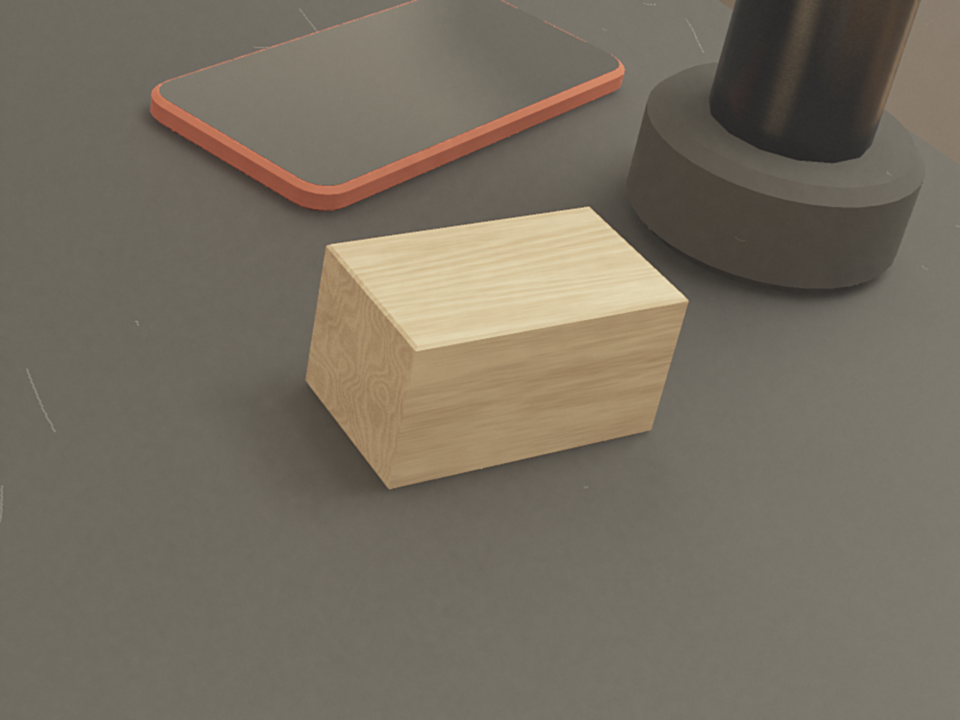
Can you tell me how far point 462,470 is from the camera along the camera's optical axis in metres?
0.42

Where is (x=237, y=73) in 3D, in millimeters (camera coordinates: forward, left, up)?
(554, 74, 87)

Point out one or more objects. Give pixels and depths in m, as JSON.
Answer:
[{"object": "phone", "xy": [383, 97], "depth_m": 0.558}]

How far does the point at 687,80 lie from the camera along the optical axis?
543 millimetres

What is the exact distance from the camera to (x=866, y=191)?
0.51 m

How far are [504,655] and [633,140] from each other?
0.25 metres

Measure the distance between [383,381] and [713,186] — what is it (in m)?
0.14

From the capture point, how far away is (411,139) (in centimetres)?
53.9

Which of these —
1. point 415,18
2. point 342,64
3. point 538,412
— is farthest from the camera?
point 415,18

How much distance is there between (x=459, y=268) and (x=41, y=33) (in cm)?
21.5

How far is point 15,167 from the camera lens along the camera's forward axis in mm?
502

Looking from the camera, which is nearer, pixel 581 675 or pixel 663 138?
pixel 581 675

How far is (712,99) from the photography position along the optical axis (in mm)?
528

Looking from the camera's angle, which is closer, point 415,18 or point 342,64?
point 342,64

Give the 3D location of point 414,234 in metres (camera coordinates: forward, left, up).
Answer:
(0.431, 0.016, 0.030)

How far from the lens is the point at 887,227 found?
0.52 metres

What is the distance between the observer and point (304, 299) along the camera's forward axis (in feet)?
1.55

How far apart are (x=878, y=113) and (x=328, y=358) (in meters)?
0.19
